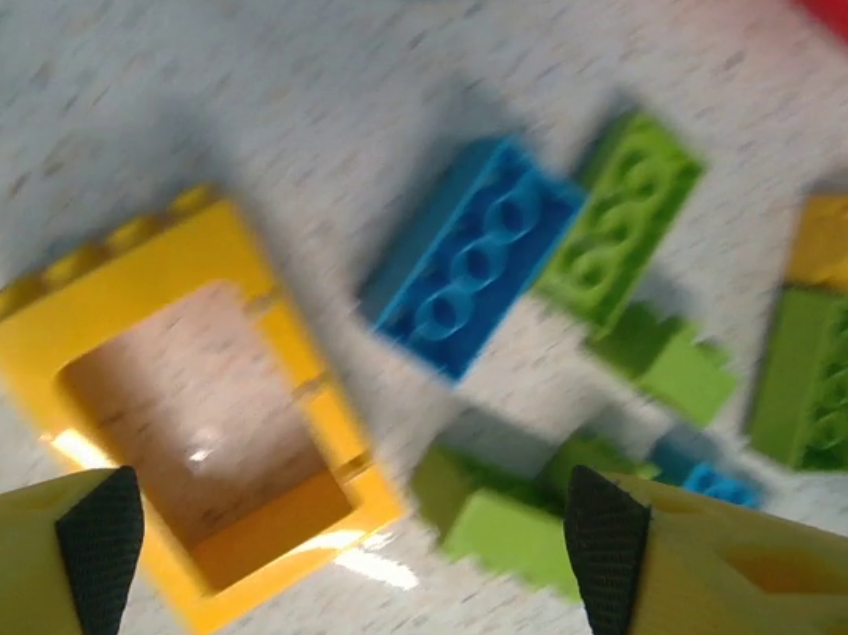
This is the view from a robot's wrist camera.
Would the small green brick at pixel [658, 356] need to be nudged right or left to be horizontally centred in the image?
Left.
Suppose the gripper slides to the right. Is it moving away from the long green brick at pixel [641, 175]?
No.
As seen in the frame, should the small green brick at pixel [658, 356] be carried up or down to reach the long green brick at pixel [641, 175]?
Up.
